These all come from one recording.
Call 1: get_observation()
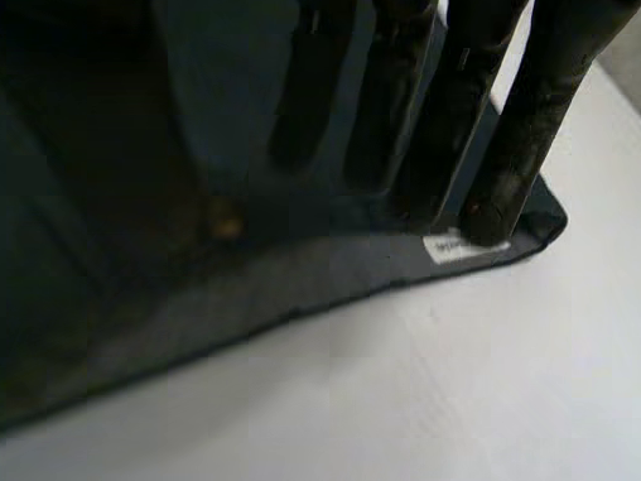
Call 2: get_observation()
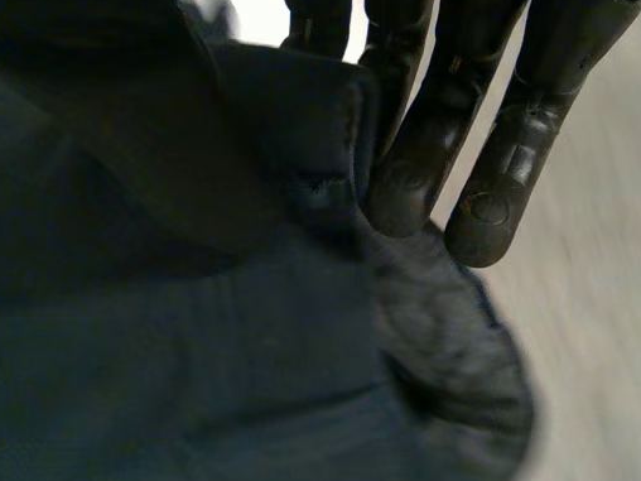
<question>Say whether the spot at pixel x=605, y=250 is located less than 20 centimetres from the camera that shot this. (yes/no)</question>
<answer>no</answer>
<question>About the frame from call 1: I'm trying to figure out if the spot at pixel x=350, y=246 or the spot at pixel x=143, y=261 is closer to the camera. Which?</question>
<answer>spot at pixel x=143, y=261</answer>
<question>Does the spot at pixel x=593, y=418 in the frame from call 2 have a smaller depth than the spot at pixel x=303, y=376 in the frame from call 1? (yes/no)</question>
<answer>no</answer>
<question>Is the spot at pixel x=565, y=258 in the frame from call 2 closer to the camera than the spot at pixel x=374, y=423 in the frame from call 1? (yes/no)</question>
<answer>no</answer>
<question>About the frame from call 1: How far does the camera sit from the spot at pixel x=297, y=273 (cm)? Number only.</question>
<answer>22.8</answer>
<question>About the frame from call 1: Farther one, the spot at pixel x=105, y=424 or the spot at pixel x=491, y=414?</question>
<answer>spot at pixel x=491, y=414</answer>
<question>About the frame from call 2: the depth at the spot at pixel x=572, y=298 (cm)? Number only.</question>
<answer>56.7</answer>
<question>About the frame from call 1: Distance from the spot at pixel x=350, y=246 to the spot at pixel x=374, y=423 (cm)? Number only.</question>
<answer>8.7</answer>
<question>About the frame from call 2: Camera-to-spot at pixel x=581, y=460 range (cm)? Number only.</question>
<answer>53.9</answer>
